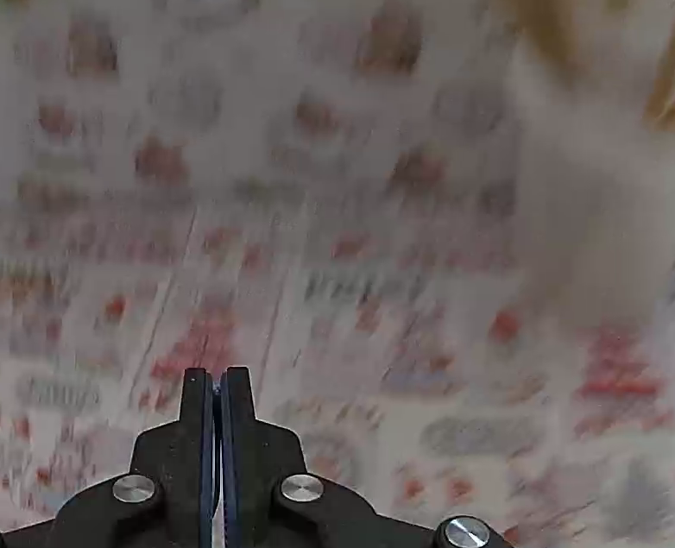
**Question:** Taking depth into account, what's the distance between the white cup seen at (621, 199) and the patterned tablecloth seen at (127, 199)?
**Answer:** My estimate is 242 mm.

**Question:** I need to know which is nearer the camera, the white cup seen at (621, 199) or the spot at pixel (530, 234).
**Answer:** The white cup seen at (621, 199), I think.

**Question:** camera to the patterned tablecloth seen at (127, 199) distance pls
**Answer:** It's 274 mm away.

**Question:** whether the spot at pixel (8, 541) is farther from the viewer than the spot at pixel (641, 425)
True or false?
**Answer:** false

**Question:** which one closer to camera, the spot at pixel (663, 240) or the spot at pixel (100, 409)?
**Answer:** Looks like the spot at pixel (663, 240).

